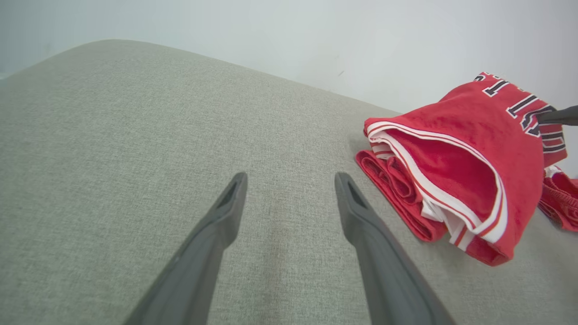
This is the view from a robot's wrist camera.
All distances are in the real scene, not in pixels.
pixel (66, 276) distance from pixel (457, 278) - 29 cm.
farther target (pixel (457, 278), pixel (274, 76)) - Pixel (274, 76).
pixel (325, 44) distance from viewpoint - 56 cm.
